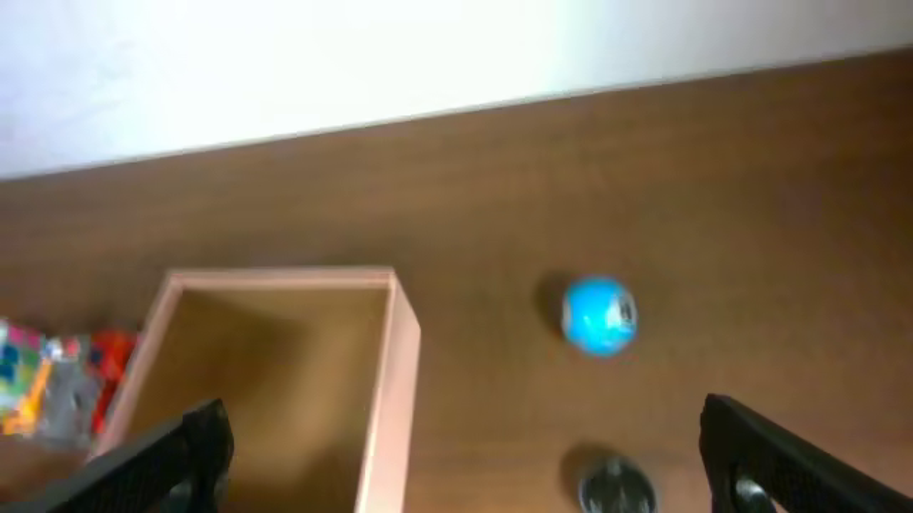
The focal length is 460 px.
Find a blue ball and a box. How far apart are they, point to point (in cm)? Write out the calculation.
Blue ball: at (601, 312), depth: about 35.4 cm
Box: at (287, 341), depth: about 43.6 cm
Gap in the image plane: about 27.2 cm
Depth gap = 43.6 - 35.4 = 8.2 cm
Total distance = sqrt(gap in the image plane^2 + depth gap^2) = sqrt(27.2^2 + 8.2^2) = 28.4 cm
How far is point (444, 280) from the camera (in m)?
0.451
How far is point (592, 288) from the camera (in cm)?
36.9
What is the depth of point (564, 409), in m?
0.373
